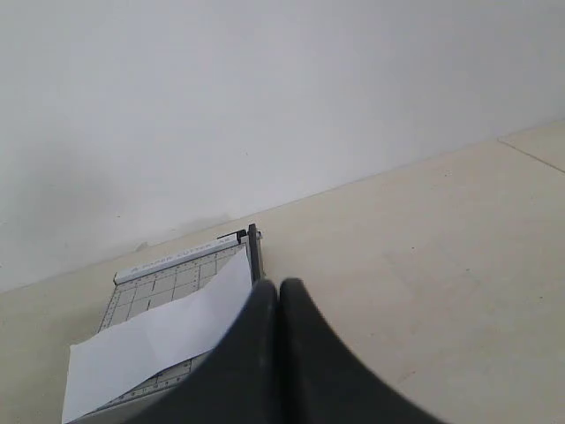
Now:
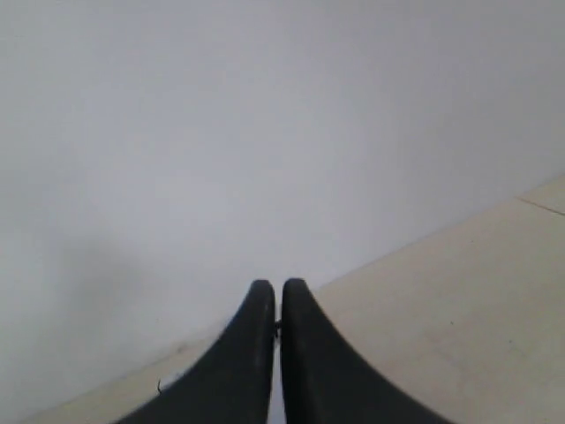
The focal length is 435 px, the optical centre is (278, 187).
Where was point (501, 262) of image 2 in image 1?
[471, 198]
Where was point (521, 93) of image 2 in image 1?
[525, 28]
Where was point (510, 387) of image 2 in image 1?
[460, 310]
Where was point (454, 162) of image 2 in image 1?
[443, 93]
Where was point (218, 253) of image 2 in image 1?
[189, 156]
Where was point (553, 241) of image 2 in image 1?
[524, 183]
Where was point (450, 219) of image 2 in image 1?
[428, 152]
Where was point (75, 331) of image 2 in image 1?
[33, 217]
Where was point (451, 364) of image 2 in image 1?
[406, 284]
